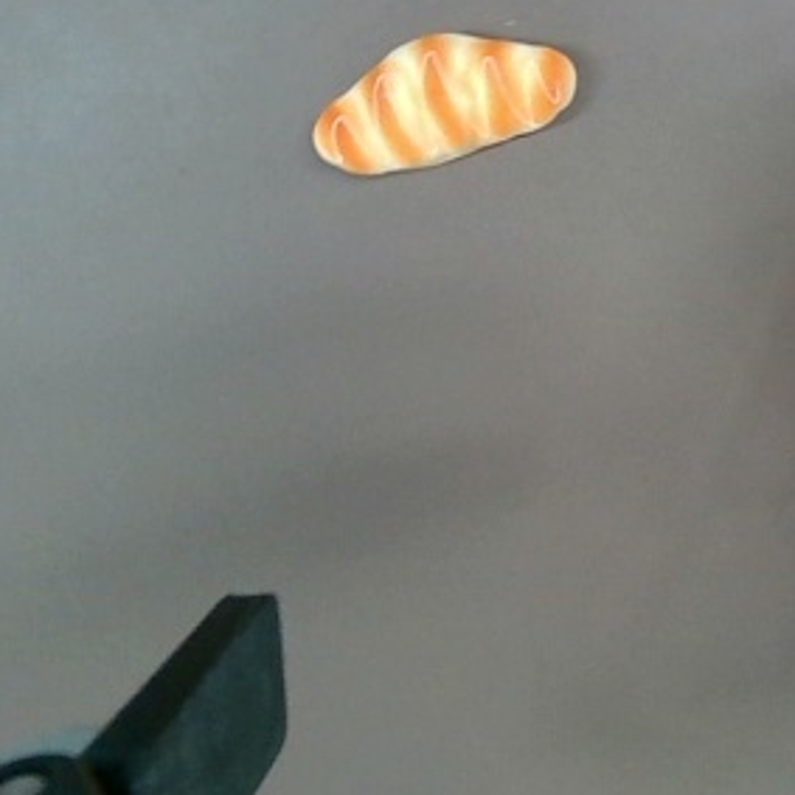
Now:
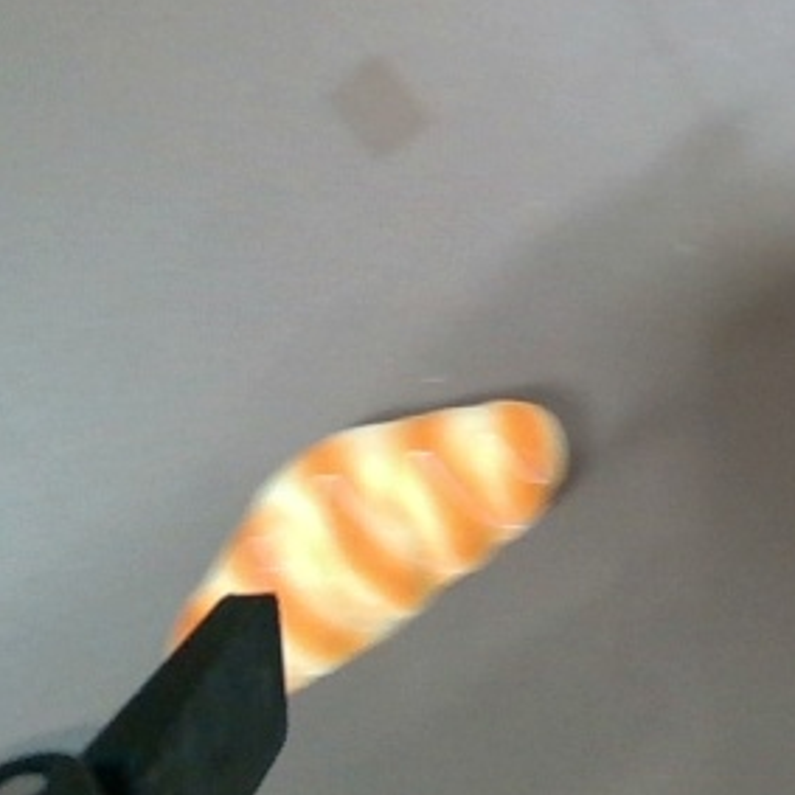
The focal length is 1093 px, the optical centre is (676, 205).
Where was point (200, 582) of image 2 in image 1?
[344, 93]
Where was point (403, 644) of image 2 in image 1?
[447, 170]
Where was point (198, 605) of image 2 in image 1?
[338, 106]
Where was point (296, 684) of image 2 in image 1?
[381, 169]
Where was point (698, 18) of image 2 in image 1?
out of view
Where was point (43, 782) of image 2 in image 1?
on the gripper
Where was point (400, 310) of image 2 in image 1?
out of view
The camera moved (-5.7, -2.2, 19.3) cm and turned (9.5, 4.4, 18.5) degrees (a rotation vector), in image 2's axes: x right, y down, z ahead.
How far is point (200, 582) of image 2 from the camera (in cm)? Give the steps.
Same point in image 1: (344, 93)
Lens distortion: small
Without the rotation = (344, 93) rotated by (-9.5, -4.4, -18.5) degrees = (260, 400)
Shift in y = 400 - 582 = -182 px
Pixels from centre = 400 - 205 = 195 px
Depth = (focal length · move down - pixels from centre · move ahead) / shift = (1093 · (-2.2) - 195 · 19.3) / (-182) = (-2404.6 - 3763.5) / (-182) = -6168.1 / (-182) = 33.9 cm
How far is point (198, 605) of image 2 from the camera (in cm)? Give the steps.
Same point in image 1: (338, 106)
Lens distortion: small
Without the rotation = (338, 106) rotated by (-9.5, -4.4, -18.5) degrees = (257, 415)
Shift in y = 415 - 605 = -190 px
Pixels from centre = 415 - 205 = 210 px
Depth = (focal length · move down - pixels from centre · move ahead) / shift = (1093 · (-2.2) - 210 · 19.3) / (-190) = (-2404.6 - 4053) / (-190) = -6457.6 / (-190) = 34.0 cm
